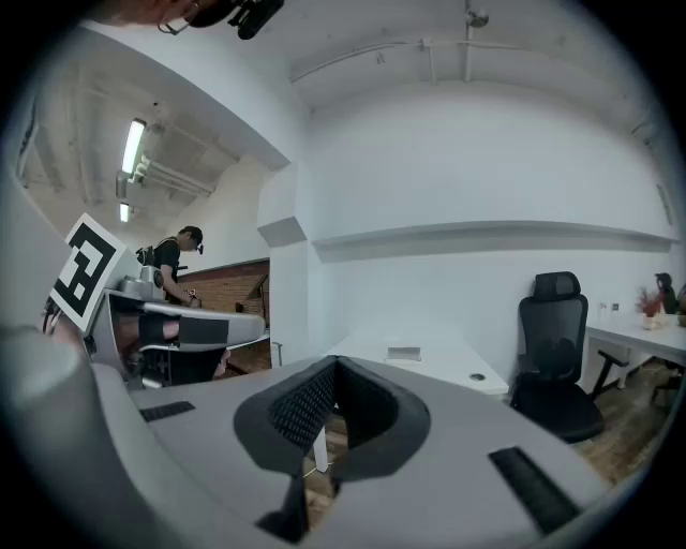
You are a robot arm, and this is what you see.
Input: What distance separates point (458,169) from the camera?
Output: 83.0 centimeters
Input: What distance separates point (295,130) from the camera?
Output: 116.4 centimeters
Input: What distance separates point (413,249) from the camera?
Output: 106.1 centimeters
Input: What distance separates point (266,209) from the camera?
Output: 116.6 centimeters
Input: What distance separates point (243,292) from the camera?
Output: 168.9 centimeters
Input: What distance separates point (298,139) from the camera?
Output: 120.5 centimeters
